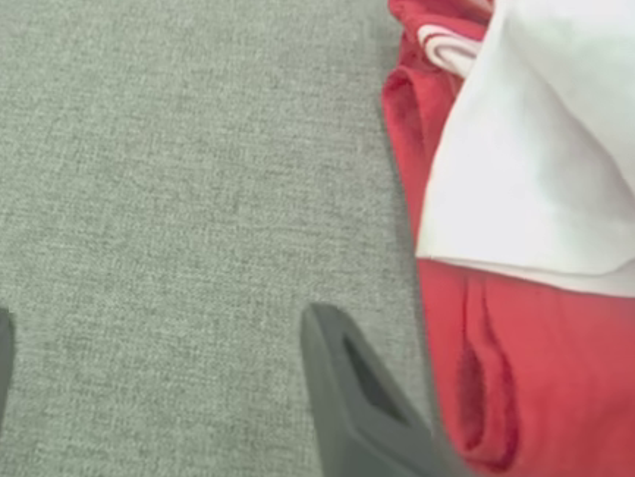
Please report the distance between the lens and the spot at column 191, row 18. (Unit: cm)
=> 24.8 centimetres
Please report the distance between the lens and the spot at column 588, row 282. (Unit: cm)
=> 17.8 centimetres
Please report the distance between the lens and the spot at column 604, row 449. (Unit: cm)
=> 15.5 centimetres
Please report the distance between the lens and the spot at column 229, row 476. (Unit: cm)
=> 14.5 centimetres
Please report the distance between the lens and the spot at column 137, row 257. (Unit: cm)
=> 17.4 centimetres
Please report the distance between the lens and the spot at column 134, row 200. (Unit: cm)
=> 18.6 centimetres
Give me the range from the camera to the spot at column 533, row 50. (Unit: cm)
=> 17.2 centimetres
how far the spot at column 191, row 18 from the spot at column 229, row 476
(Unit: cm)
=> 16.4 centimetres
